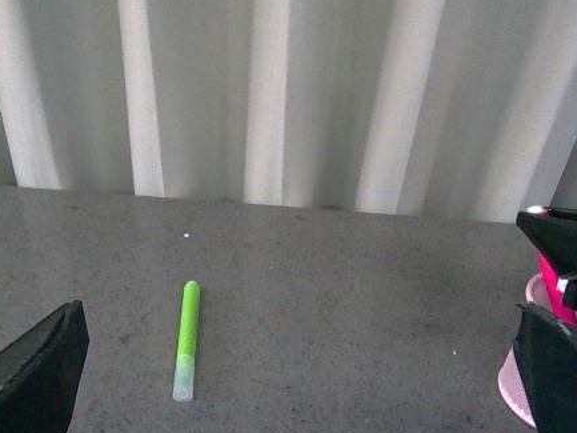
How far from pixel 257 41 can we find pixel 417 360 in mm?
370

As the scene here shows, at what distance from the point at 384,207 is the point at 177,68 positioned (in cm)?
31.2

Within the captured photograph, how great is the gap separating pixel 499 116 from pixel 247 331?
0.413m

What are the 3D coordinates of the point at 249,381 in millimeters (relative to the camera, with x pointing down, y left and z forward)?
(138, 33, 443)

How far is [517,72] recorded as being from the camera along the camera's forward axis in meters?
0.635

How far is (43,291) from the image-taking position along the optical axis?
514 mm

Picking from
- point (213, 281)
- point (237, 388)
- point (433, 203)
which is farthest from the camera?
point (433, 203)

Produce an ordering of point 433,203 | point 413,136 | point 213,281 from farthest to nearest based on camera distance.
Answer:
1. point 433,203
2. point 413,136
3. point 213,281

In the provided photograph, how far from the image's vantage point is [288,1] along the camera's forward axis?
0.545 meters

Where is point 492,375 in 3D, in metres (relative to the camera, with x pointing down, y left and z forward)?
(0.138, -0.177, 0.478)

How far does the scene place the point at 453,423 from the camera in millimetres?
430

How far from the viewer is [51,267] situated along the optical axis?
0.548m

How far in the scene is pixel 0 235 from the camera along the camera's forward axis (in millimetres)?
589

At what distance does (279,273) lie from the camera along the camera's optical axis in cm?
57.5

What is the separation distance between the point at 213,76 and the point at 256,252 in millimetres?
219

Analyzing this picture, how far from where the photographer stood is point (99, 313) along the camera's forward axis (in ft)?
1.624

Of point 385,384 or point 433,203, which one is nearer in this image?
point 385,384

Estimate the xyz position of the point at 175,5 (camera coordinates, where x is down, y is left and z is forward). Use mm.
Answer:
(-228, 123, 565)

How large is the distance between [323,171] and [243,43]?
192mm

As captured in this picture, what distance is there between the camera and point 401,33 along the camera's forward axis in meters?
0.578

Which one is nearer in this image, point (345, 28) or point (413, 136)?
point (345, 28)

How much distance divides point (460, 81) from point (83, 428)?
1.719 ft

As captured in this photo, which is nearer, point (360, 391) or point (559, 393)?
point (559, 393)
